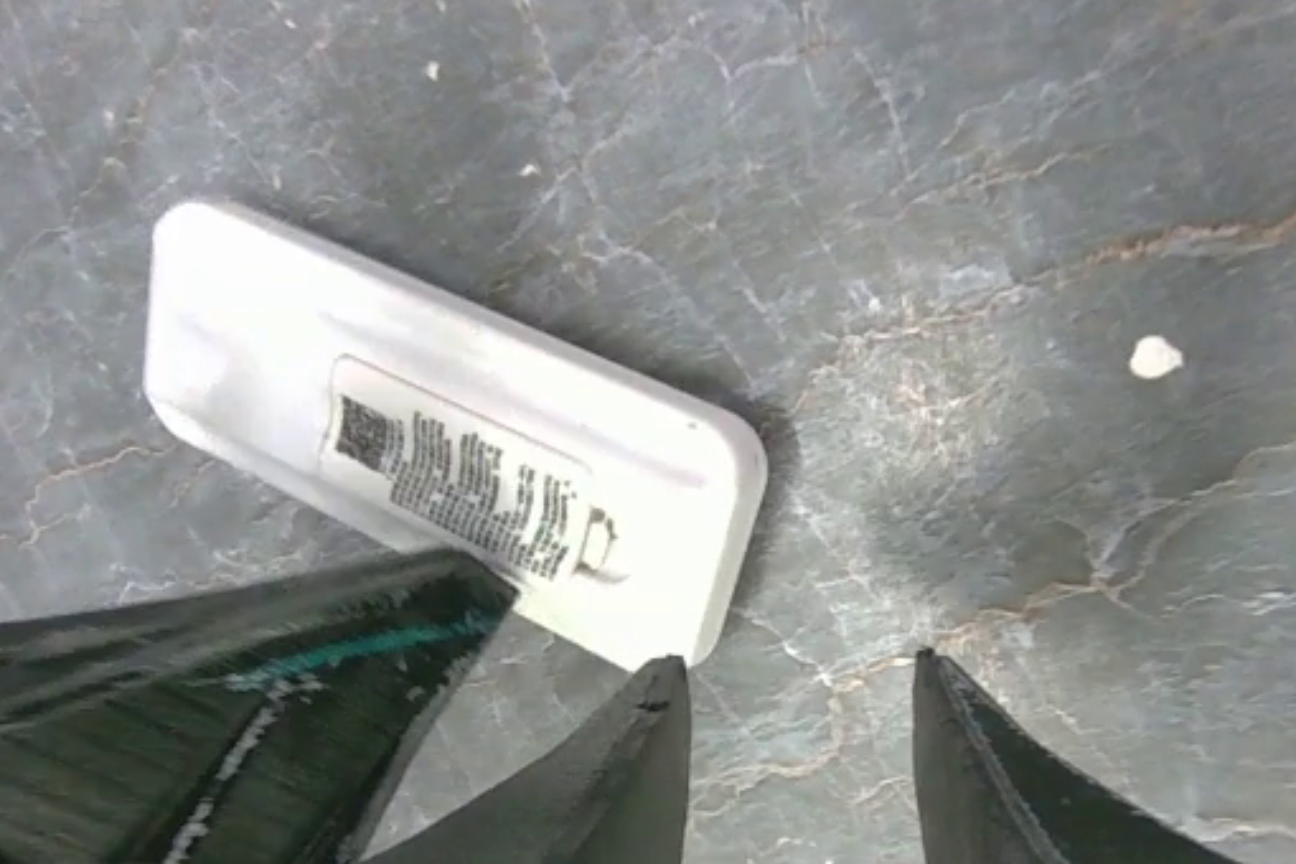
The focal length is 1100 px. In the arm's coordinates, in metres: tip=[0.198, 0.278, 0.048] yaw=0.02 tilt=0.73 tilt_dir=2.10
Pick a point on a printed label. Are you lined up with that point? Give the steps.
Printed label: pixel (415, 451)
Going straight down, the gripper lands at: (903, 592)
Gap right in the picture ≈ -0.083 m
Gap up in the picture ≈ 0.024 m
Picture right, in the arm's axes = (cos(yaw), sin(yaw)) = (cos(0.02), sin(0.02)) = (1.000, 0.020)
Picture up, in the arm's axes = (-sin(yaw), cos(yaw)) = (-0.020, 1.000)
Move = gap right × picture right + gap up × picture up = -0.083 × (1.000, 0.020) + 0.024 × (-0.020, 1.000) = (-0.083, 0.022) m
Target = tip + move = (0.198, 0.278) + (-0.083, 0.022) = (0.115, 0.300) m
Distance to move = √((-0.083)² + 0.022²) = 0.086 m
Lined up (within 0.02 m)? 0.086 ≥ 0.02, so no
